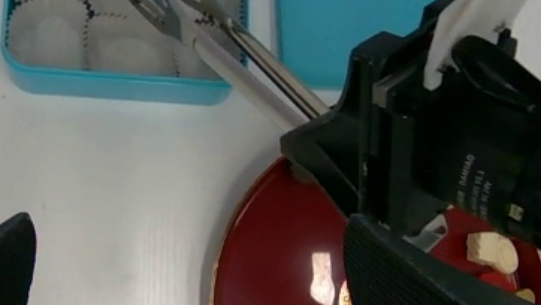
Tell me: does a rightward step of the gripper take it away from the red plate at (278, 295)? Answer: no
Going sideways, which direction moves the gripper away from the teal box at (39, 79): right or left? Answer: right
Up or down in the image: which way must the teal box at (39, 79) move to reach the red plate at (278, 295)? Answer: down
